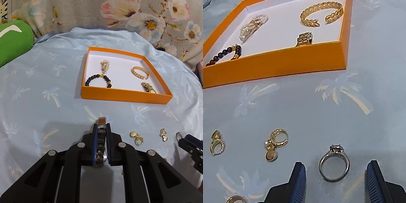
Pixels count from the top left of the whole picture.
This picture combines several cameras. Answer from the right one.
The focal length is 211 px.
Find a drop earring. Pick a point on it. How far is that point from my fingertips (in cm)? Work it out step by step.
Where the fingertips would meet: at (337, 175), depth ≈ 12.9 cm
Drop earring: at (276, 143), depth ≈ 15.4 cm
Ahead = object depth - fingertip depth = 15.4 - 12.9 = 2.5 cm
Right of the fingertips ≈ -4.6 cm
Down from the fingertips ≈ -1.6 cm
Total distance = √(ahead² + right² + down²) = √(2.5² + (-4.6)² + (-1.6)²) = 5.5 cm
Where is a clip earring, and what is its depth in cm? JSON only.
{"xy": [217, 142], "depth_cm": 16.9}
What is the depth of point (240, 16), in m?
0.32
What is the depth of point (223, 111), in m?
0.19
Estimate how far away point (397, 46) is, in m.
0.20
